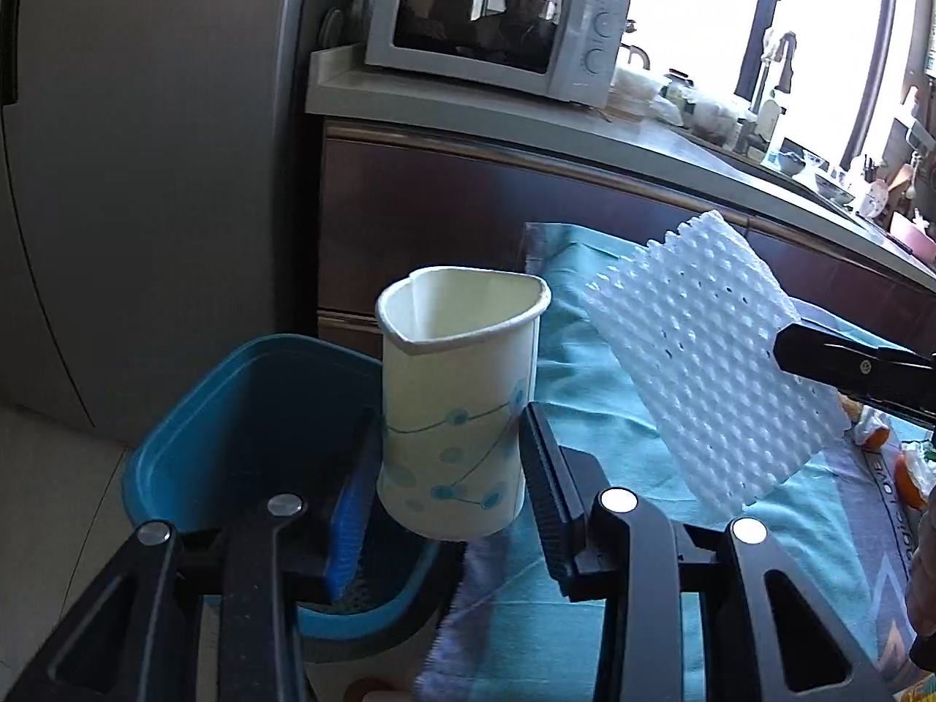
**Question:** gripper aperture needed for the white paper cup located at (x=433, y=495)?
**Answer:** 3.6 cm wide.

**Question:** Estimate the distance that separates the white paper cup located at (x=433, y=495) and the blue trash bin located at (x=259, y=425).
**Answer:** Approximately 27.8 cm.

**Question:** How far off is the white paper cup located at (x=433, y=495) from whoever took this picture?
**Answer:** I'd say 11.6 cm.

